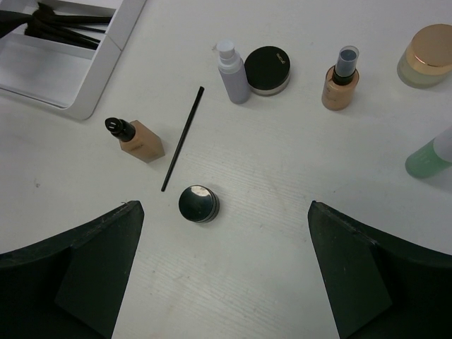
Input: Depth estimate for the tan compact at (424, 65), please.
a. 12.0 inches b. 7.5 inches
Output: a
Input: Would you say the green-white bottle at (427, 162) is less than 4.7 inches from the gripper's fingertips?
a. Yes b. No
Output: b
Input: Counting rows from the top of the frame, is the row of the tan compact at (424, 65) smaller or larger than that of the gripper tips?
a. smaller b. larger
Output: a
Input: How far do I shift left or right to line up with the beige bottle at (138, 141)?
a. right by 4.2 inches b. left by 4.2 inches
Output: b
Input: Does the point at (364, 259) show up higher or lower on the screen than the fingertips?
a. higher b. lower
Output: b
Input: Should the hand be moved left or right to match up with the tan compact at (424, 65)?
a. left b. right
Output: b
